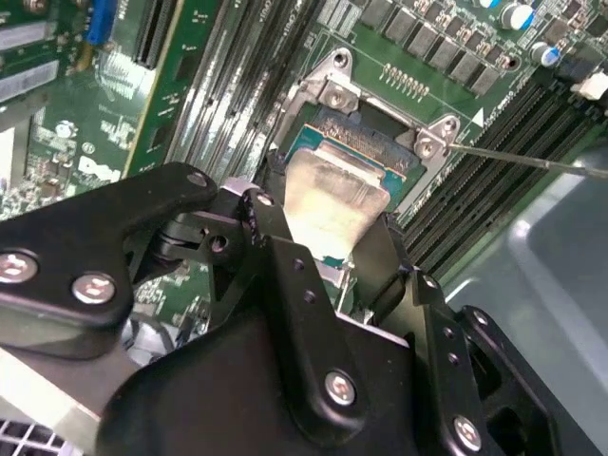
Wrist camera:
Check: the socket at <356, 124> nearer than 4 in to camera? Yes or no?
no
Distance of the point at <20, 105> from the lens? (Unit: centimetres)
Around 12.0 cm.
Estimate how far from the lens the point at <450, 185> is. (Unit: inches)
The depth is 6.9 in.
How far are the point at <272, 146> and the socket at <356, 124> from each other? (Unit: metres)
0.038 m
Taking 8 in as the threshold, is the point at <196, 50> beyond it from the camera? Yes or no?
no
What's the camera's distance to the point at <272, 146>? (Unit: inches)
Estimated at 6.7 in.
